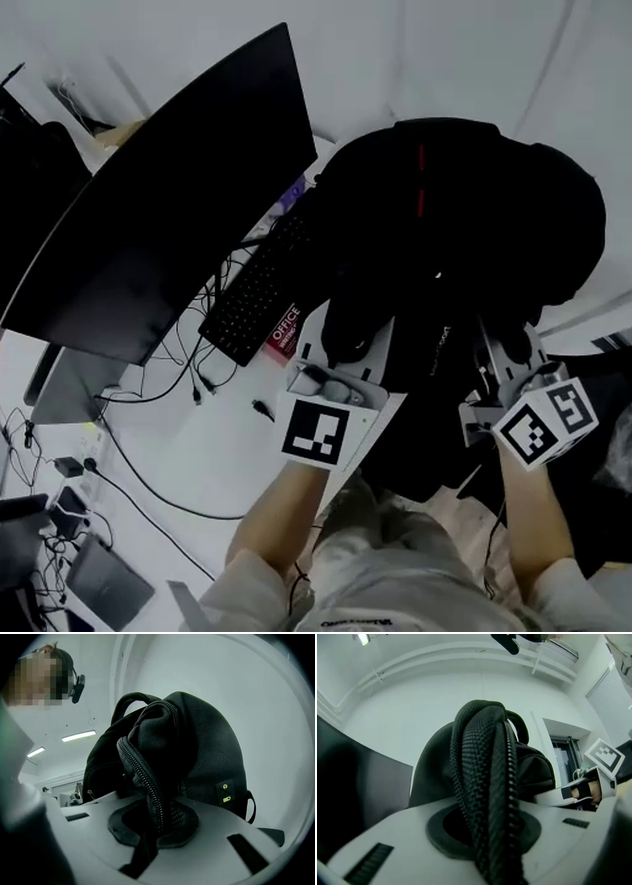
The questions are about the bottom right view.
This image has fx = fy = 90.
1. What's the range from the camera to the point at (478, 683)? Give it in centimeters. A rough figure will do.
94cm.
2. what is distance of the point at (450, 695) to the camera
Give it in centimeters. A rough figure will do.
86cm.
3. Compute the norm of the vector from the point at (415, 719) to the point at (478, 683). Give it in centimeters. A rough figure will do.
92cm.
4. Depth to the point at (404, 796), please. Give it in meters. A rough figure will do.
0.31m.
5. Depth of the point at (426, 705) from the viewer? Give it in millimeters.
815mm.
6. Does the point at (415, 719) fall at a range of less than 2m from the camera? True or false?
True.
